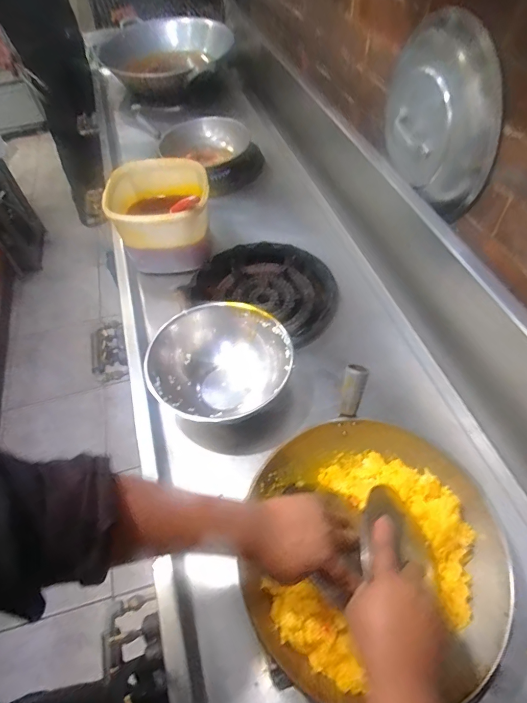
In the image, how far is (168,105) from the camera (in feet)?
4.753

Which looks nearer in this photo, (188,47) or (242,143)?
(242,143)

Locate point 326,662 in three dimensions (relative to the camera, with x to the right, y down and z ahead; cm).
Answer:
(7.3, 36.2, 44.6)

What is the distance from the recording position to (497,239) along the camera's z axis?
2.217 feet

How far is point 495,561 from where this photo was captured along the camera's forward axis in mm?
499

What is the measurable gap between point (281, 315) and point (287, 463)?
0.403 meters

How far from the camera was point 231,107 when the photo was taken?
150.9 cm

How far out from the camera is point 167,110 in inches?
57.85

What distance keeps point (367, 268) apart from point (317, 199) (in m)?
0.238

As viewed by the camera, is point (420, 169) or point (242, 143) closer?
point (420, 169)

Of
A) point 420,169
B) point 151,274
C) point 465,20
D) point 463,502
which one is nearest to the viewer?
point 463,502

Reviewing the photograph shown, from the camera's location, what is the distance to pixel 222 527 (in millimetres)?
388

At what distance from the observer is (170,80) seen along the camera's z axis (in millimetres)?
1368

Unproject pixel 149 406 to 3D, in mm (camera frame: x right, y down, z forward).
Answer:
(-222, 108, 766)

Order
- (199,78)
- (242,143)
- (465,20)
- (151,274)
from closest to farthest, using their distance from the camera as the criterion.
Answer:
(465,20) → (151,274) → (242,143) → (199,78)

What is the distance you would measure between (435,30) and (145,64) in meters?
1.224

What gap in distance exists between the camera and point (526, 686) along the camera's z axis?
0.482 meters

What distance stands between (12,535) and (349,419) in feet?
1.451

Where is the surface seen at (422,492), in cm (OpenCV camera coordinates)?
(22.7, 20.2, 55.3)

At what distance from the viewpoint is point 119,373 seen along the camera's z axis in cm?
85.9

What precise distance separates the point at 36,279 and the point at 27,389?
662 millimetres

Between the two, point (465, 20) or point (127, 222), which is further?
point (127, 222)

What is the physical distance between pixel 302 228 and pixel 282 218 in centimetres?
6.3
